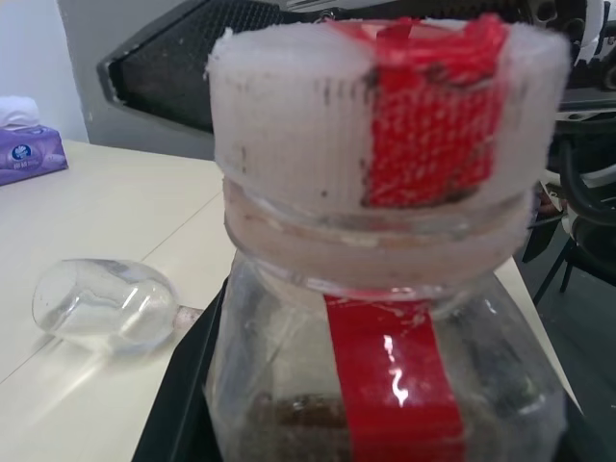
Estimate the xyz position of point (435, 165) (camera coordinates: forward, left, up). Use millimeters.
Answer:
(64, -22, 12)

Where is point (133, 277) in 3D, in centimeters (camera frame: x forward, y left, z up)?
(25.3, 11.7, -3.0)

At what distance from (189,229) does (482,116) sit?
0.39 metres

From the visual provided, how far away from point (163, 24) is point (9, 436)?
0.25 meters

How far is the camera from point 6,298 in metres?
0.31

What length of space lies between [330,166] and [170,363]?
45 mm

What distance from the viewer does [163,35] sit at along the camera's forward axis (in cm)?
7.4

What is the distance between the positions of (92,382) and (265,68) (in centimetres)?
25.6

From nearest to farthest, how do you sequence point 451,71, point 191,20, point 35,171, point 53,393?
point 451,71
point 191,20
point 53,393
point 35,171

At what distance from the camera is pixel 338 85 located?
0.06 metres

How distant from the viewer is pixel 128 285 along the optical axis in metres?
0.25

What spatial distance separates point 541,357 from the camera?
0.07 m

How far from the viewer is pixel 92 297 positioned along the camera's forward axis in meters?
0.24

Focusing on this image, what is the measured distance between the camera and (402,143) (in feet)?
0.21

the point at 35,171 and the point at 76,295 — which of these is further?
the point at 35,171

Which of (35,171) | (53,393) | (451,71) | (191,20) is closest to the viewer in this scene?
(451,71)

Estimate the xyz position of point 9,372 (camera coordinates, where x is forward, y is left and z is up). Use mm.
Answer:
(246, 198, -93)

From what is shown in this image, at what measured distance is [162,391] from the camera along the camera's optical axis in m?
0.06

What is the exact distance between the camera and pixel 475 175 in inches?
2.58

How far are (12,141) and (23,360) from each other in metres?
0.39

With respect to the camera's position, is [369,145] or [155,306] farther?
[155,306]
